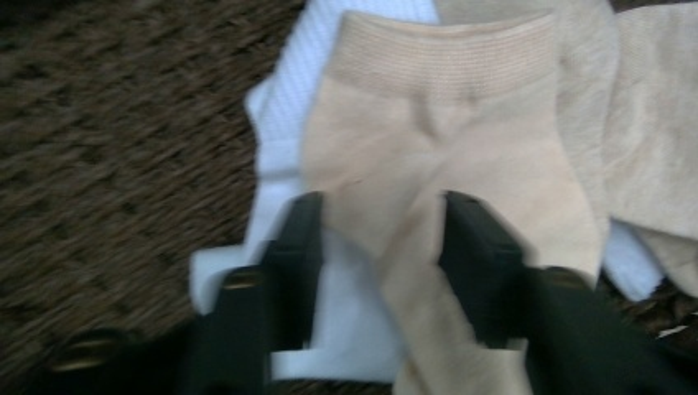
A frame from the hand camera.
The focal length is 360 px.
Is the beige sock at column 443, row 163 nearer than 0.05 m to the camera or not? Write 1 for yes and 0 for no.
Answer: 0
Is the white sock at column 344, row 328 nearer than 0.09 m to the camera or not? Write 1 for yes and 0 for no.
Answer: 0
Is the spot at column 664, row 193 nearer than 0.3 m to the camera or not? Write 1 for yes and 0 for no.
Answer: 1
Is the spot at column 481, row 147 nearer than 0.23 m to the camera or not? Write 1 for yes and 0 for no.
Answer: 1
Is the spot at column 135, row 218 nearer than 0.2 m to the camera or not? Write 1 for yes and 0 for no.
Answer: 1
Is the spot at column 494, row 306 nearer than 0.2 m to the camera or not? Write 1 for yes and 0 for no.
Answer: 1
